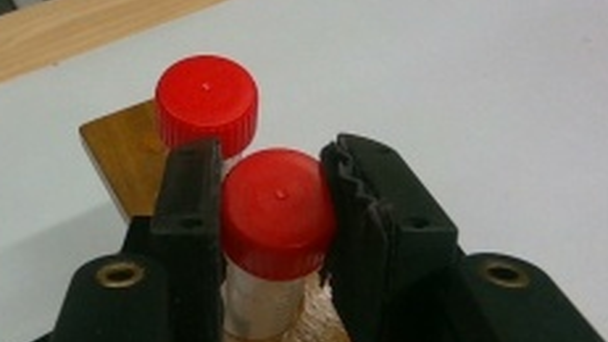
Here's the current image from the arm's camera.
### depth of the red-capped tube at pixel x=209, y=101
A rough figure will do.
10 centimetres.

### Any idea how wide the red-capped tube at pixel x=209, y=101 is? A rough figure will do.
2 centimetres.

